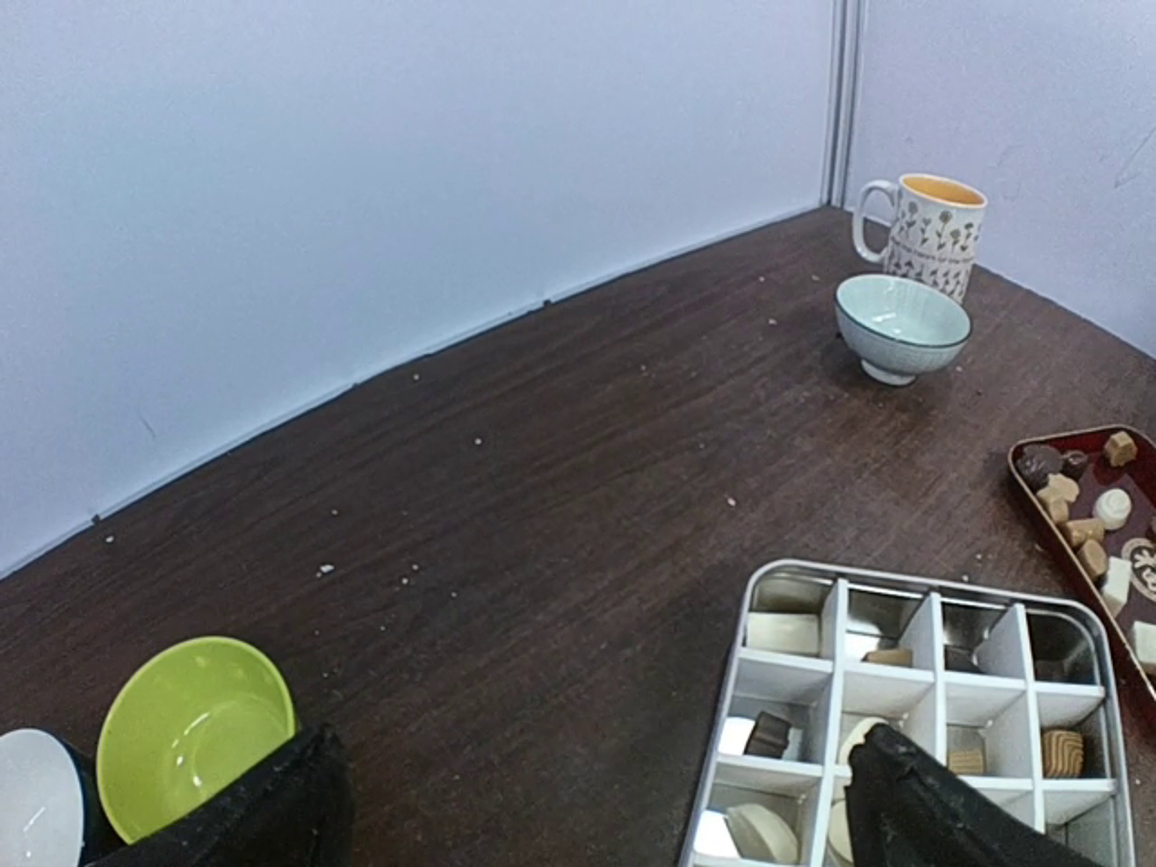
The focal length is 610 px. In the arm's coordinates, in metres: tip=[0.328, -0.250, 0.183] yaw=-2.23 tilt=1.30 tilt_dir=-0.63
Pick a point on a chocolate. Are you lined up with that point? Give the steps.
Chocolate: pixel (768, 741)
Where the gripper would land if lowered vertically: below the image
Offset right in the image ~ 0.060 m
Offset up in the image ~ 0.060 m
Image right, in the arm's axes = (cos(yaw), sin(yaw)) = (cos(-2.23), sin(-2.23)) = (-0.612, -0.790)
Image up, in the arm's axes = (-sin(yaw), cos(yaw)) = (0.790, -0.612)
Move = offset right * image right + offset up * image up = 0.060 * (-0.612, -0.790) + 0.060 * (0.790, -0.612) = (0.011, -0.084) m
Target = tip + move = (0.328, -0.250) + (0.011, -0.084) = (0.339, -0.334) m
Length of the move = sqrt(0.011**2 + (-0.084)**2) = 0.085 m
Lined up (within 0.02 m)? 0.085 >= 0.02, so no
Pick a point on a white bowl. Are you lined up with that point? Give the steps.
White bowl: pixel (893, 342)
Where the gripper would land if lowered vertically: below the image
Offset right in the image ~ 0.197 m
Offset up in the image ~ 0.312 m
Image right, in the arm's axes = (cos(yaw), sin(yaw)) = (cos(-2.23), sin(-2.23)) = (-0.612, -0.790)
Image up, in the arm's axes = (-sin(yaw), cos(yaw)) = (0.790, -0.612)
Move = offset right * image right + offset up * image up = 0.197 * (-0.612, -0.790) + 0.312 * (0.790, -0.612) = (0.126, -0.347) m
Target = tip + move = (0.328, -0.250) + (0.126, -0.347) = (0.454, -0.597) m
Length of the move = sqrt(0.126**2 + (-0.347)**2) = 0.369 m
Lined up (within 0.02 m)? 0.369 >= 0.02, so no
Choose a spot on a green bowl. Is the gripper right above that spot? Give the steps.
Green bowl: pixel (203, 712)
Where the gripper would land if lowered vertically: below the image
Offset right in the image ~ -0.216 m
Offset up in the image ~ 0.064 m
Image right, in the arm's axes = (cos(yaw), sin(yaw)) = (cos(-2.23), sin(-2.23)) = (-0.612, -0.790)
Image up, in the arm's axes = (-sin(yaw), cos(yaw)) = (0.790, -0.612)
Move = offset right * image right + offset up * image up = -0.216 * (-0.612, -0.790) + 0.064 * (0.790, -0.612) = (0.183, 0.131) m
Target = tip + move = (0.328, -0.250) + (0.183, 0.131) = (0.511, -0.119) m
Length of the move = sqrt(0.183**2 + 0.131**2) = 0.225 m
Lined up (within 0.02 m)? 0.225 >= 0.02, so no
